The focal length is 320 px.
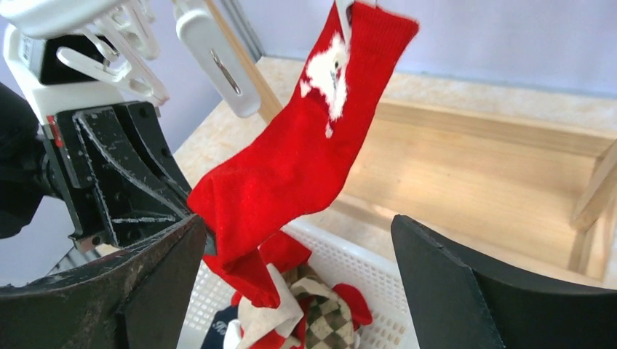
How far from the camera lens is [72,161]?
199 mm

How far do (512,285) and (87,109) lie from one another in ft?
0.816

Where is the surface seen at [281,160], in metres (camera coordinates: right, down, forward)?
(-0.017, -0.010, 0.193)

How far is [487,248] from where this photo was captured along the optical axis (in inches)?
15.72

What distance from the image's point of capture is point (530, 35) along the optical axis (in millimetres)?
534

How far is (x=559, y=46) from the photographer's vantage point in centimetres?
52.3

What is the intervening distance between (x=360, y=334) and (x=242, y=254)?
12.77 inches

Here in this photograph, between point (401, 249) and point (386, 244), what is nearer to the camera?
point (401, 249)

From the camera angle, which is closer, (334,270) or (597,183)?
(597,183)

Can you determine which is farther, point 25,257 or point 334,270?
point 25,257

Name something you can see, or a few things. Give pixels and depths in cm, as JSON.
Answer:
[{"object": "sock", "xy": [298, 156], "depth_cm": 18.7}]

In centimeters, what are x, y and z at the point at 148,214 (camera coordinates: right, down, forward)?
(-11.2, 2.7, 21.9)

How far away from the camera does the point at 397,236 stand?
14.2cm

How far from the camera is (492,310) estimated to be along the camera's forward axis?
0.233 ft

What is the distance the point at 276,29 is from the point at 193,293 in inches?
28.55

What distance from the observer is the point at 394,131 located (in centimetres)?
61.5

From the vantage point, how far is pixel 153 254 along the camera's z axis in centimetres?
9.7

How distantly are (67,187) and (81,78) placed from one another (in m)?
0.073
